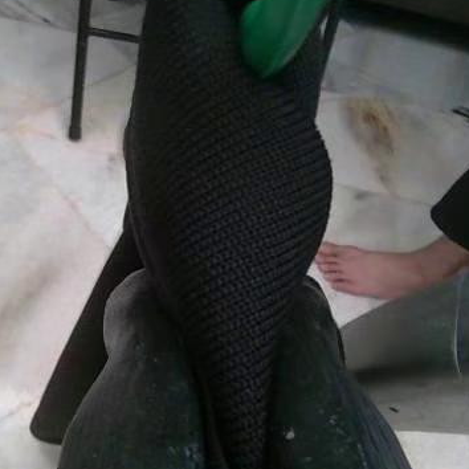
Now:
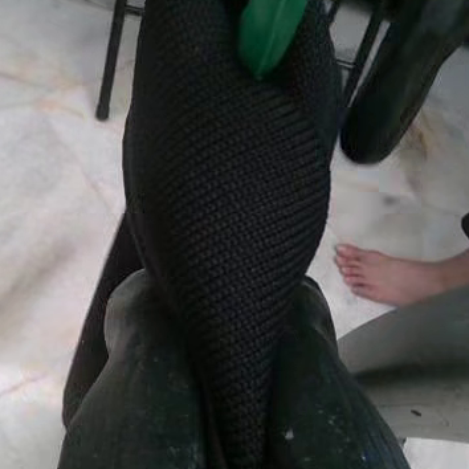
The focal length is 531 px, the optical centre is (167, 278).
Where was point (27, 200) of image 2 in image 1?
[7, 226]
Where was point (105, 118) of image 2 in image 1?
[77, 138]
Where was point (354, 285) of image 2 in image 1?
[334, 281]
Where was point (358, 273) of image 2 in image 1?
[336, 269]
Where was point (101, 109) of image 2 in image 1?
[73, 129]
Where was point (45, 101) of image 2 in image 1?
[17, 126]
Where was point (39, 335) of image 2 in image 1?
[30, 359]
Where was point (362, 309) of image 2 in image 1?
[343, 305]
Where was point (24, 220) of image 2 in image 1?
[6, 246]
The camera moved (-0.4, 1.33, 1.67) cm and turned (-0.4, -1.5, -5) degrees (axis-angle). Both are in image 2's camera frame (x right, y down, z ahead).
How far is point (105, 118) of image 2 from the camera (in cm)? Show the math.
Same point in image 1: (77, 138)
Lens distortion: small
Without the rotation = (77, 138) rotated by (0.4, 1.5, 5) degrees = (104, 128)
Disparity in y = 128 - 118 = 10 px
Pixels from centre = 128 - 278 = -150 px
Depth = (focal length * move down - pixels from centre * move ahead) / disparity = (531 * 1.33 - (-150) * 1.67) / 10 = (706.23 - (-250.5)) / 10 = 956.73 / 10 = 95.7 cm
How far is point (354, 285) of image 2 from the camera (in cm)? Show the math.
Same point in image 1: (334, 281)
Lens distortion: small
Without the rotation = (334, 281) rotated by (0.4, 1.5, 5) degrees = (349, 293)
Disparity in y = 293 - 285 = 8 px, too small to triangulate
Depth: about 87.8 cm
